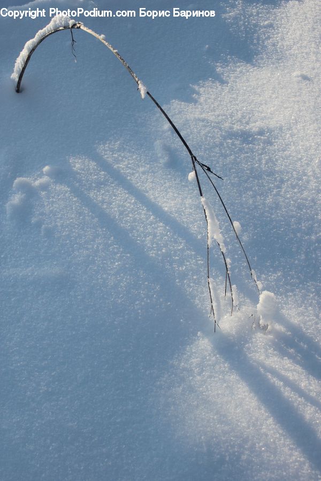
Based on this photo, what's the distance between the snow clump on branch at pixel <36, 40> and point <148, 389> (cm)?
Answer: Approximately 68.5 cm.
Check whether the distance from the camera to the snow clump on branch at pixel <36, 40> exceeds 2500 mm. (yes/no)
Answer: No
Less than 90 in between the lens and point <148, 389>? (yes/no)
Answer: Yes
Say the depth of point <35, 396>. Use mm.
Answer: About 915 mm.
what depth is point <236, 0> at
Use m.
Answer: 1.448 m.
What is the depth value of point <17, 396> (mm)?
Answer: About 916 mm from the camera.
